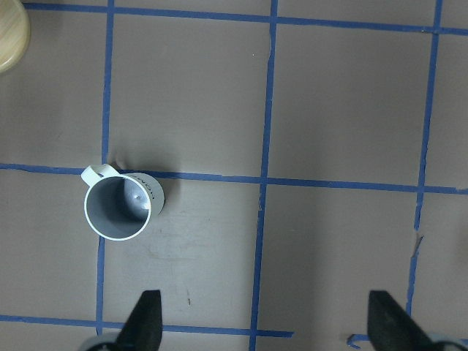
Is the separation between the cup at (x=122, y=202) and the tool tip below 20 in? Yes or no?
yes
